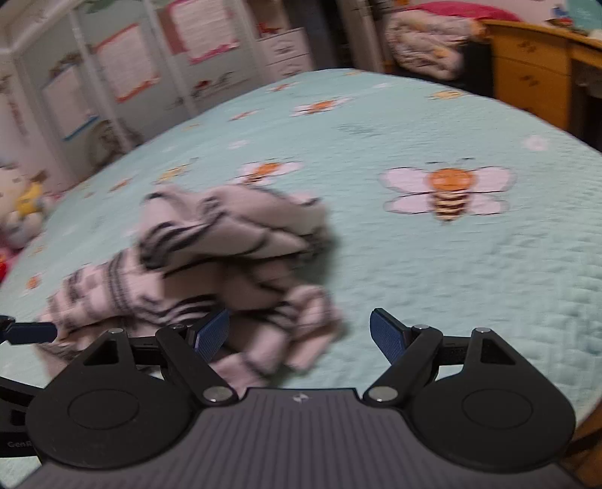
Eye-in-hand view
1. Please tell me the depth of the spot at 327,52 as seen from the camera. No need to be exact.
The camera is 362 centimeters from the spot at 327,52.
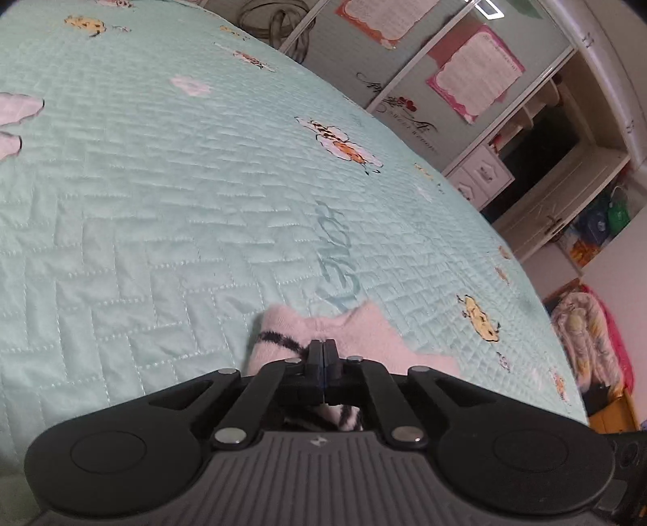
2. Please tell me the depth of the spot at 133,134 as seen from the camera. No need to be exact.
The camera is 17 centimeters from the spot at 133,134.
